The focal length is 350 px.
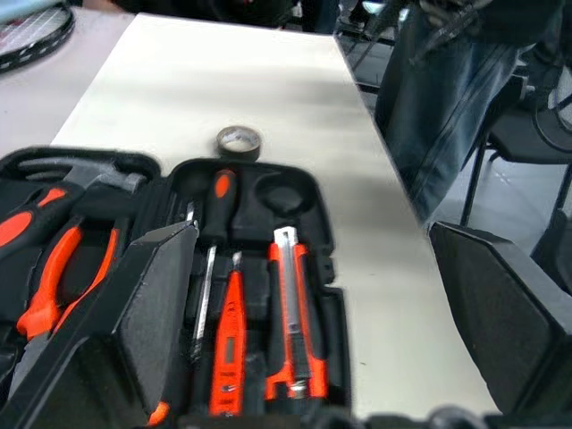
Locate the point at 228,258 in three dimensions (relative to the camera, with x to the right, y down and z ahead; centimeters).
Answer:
(-4.5, 3.3, 26.8)

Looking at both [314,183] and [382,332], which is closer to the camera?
[382,332]

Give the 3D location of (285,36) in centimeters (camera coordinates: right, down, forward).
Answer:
(-0.4, -35.4, 69.5)

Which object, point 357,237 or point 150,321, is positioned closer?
point 150,321

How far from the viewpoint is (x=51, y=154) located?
31.5 cm

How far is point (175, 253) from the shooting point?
8.5 cm

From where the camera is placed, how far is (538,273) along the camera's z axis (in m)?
0.068

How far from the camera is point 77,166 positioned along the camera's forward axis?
0.310 metres

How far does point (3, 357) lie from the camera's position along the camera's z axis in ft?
0.636

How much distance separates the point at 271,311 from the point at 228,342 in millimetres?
37

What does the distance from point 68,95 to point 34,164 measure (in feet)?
0.544

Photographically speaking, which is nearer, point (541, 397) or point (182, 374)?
point (541, 397)

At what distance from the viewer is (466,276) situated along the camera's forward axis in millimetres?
85

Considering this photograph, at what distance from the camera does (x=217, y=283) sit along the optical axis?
0.826 feet

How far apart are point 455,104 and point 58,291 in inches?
30.51

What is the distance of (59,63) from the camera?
1.559 ft

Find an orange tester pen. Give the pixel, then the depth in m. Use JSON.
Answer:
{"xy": [231, 340], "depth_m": 0.223}

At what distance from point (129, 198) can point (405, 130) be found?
0.680 m
